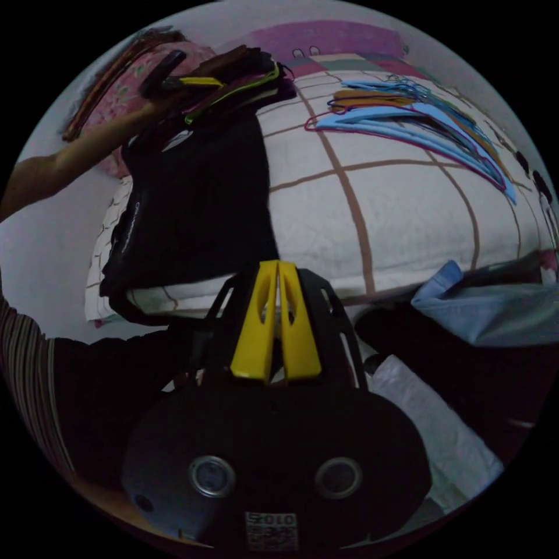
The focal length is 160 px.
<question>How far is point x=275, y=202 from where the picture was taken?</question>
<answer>252 mm</answer>
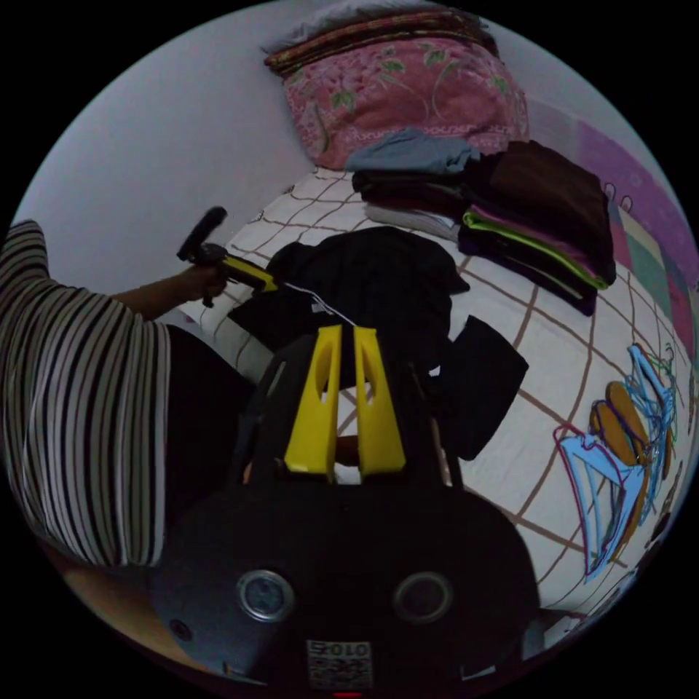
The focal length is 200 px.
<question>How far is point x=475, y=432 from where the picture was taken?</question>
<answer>309 mm</answer>
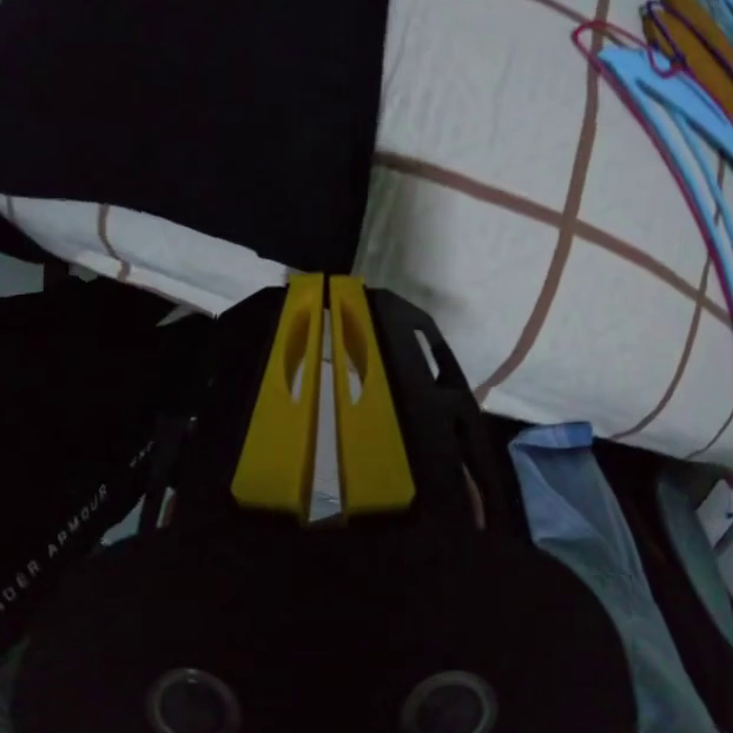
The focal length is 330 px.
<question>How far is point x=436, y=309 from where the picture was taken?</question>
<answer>263 mm</answer>
